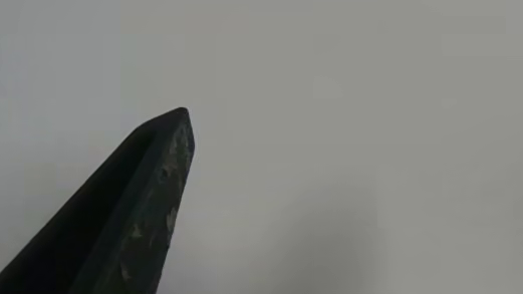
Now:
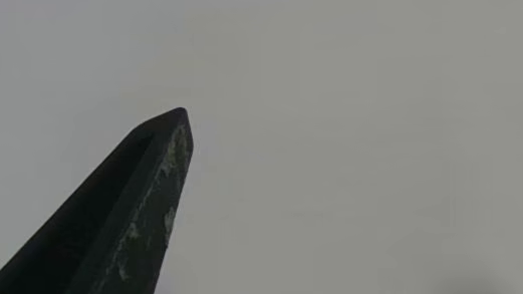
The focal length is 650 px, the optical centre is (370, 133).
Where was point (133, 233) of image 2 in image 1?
on the gripper
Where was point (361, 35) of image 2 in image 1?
[313, 67]
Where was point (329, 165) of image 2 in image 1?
[304, 223]
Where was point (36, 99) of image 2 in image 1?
[5, 144]
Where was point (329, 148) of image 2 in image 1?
[301, 205]
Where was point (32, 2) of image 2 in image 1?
out of view
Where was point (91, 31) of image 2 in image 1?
[34, 52]
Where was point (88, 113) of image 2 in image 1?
[64, 163]
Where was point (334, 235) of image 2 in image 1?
out of view
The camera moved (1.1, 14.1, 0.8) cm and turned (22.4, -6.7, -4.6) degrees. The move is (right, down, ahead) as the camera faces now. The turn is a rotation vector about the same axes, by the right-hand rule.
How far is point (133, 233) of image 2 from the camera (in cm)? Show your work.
Same point in image 1: it moves with the camera, so can't triangulate
Depth by eye ≈ 9.1 cm
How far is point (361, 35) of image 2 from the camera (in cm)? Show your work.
Same point in image 1: (313, 67)
Lens distortion: small
Corrected for the turn = (313, 67) rotated by (-22.4, 6.7, 4.6) degrees = (384, 325)
Parallax in y = 325 - 35 = 290 px
Pixels from centre = 325 - 133 = 192 px
Depth = (focal length · move down - pixels from centre · move ahead) / parallax = (650 · 14.1 - 192 · 0.8) / 290 = (9165 - 153.6) / 290 = 9011.4 / 290 = 31.1 cm
